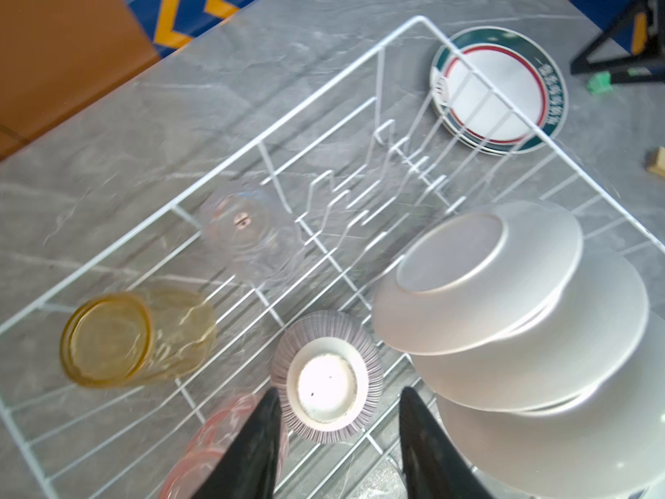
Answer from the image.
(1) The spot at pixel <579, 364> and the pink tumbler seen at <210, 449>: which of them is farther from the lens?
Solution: pink tumbler seen at <210, 449>
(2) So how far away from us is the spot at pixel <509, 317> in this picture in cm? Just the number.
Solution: 16.8
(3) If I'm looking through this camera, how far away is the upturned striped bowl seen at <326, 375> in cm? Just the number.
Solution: 23.0
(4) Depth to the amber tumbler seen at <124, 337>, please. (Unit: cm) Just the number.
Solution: 20.6
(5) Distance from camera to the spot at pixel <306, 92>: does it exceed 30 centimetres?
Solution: yes
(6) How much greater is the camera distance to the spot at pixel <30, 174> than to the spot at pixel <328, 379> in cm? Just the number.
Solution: 12.1
